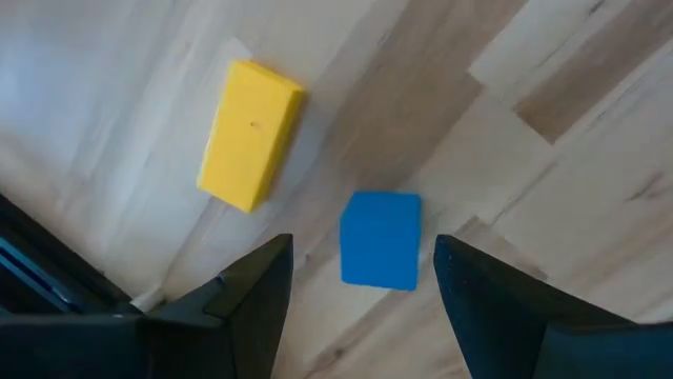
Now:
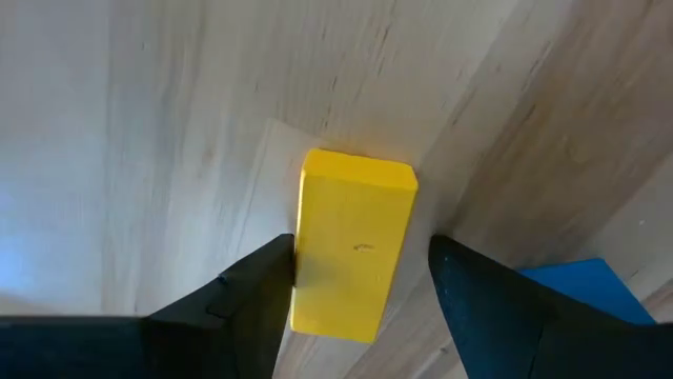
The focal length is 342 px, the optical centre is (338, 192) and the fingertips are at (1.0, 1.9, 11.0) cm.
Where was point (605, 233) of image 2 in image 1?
[420, 175]
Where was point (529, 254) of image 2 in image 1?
[370, 179]
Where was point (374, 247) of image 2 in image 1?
[265, 127]
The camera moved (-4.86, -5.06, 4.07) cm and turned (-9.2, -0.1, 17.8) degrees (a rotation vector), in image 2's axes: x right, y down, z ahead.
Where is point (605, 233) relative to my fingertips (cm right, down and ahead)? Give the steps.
Same point in image 1: (420, 175)
Lens distortion: small
Corrected for the turn = (420, 175) rotated by (9.2, 0.1, -17.8) degrees = (405, 95)
Parallax in x = 405 - 605 = -200 px
Pixels from centre = 405 - 338 = 67 px
Depth = (focal length * move right - pixels from centre * move ahead) / parallax = (342 * (-4.86) - 67 * 4.07) / (-200) = (-1662.12 - 272.69) / (-200) = -1934.81 / (-200) = 9.7 cm
Right of the camera = (x - centre x) * depth / focal length = (605 - 338) * 9.7 / 342 = 7.6 cm
Down from the camera = (y - centre y) * depth / focal length = (233 - 192) * 9.7 / 342 = 1.2 cm
From the fingertips = (right, down, depth) - fingertips = (7.6, 1.2, 9.7) - (1.0, 1.9, 11.0) = (6.6, -0.7, -1.3) cm
Between the fingers? no
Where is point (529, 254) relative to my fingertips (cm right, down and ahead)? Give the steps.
Same point in image 1: (370, 179)
Lens distortion: small
Corrected for the turn = (370, 179) rotated by (9.2, 0.1, -17.8) degrees = (357, 115)
Parallax in x = 357 - 529 = -172 px
Pixels from centre = 357 - 338 = 19 px
Depth = (focal length * move right - pixels from centre * move ahead) / parallax = (342 * (-4.86) - 19 * 4.07) / (-172) = (-1662.12 - 77.33) / (-172) = -1739.45 / (-172) = 10.1 cm
Right of the camera = (x - centre x) * depth / focal length = (529 - 338) * 10.1 / 342 = 5.6 cm
Down from the camera = (y - centre y) * depth / focal length = (254 - 192) * 10.1 / 342 = 1.8 cm
From the fingertips = (right, down, depth) - fingertips = (5.6, 1.8, 10.1) - (1.0, 1.9, 11.0) = (4.6, -0.1, -0.9) cm
Between the fingers? maybe
